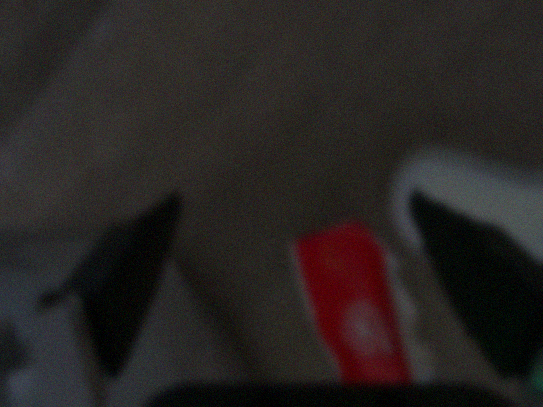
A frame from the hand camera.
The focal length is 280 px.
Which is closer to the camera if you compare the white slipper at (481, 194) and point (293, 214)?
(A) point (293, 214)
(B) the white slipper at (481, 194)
B
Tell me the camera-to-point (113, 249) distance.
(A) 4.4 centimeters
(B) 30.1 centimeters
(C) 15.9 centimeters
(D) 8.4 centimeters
D
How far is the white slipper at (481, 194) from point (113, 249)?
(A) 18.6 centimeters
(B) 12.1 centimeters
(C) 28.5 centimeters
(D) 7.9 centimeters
C
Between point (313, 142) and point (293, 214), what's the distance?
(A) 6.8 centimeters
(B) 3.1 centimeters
A
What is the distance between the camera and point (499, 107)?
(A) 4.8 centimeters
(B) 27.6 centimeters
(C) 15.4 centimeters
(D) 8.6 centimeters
B
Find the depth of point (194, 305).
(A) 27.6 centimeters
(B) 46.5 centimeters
A
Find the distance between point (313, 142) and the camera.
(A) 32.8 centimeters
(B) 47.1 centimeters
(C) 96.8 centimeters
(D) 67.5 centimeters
A
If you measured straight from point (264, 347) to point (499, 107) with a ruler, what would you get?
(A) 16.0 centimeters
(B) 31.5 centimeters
B
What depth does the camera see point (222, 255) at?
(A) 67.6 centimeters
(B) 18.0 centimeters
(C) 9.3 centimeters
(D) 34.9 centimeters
D
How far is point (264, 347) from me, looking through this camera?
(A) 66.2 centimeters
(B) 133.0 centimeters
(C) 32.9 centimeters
C
